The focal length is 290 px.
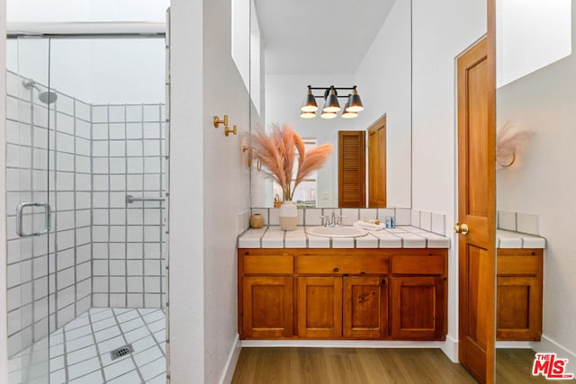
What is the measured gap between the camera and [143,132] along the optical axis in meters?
2.37

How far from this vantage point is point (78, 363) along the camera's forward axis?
1702mm

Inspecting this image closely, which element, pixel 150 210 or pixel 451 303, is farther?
pixel 150 210

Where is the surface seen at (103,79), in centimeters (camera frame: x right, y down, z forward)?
(-144, -88, 229)

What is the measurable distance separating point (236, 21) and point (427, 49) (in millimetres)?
1507

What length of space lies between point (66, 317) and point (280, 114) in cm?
227

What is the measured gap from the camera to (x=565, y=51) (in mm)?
852

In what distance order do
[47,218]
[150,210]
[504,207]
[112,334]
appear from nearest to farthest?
[504,207]
[47,218]
[112,334]
[150,210]

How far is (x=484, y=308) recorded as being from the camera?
1685 millimetres

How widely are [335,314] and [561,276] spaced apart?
143 cm

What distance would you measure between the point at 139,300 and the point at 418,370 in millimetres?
2142

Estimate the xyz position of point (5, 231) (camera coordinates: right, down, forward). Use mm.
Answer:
(-428, 60, 443)

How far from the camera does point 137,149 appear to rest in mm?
2365

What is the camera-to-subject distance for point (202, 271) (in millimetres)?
1253

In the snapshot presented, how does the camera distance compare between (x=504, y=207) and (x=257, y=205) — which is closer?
(x=504, y=207)

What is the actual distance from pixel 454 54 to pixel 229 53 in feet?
4.79

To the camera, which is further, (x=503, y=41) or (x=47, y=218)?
(x=47, y=218)

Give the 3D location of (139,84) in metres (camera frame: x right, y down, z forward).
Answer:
(-1.20, -0.86, 2.35)

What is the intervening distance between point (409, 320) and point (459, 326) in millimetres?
307

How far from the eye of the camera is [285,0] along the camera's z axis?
2.46 meters

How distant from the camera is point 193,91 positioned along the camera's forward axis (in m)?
1.24

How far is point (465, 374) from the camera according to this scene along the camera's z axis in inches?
71.7

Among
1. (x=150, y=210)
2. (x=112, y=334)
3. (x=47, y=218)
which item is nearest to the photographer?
(x=47, y=218)
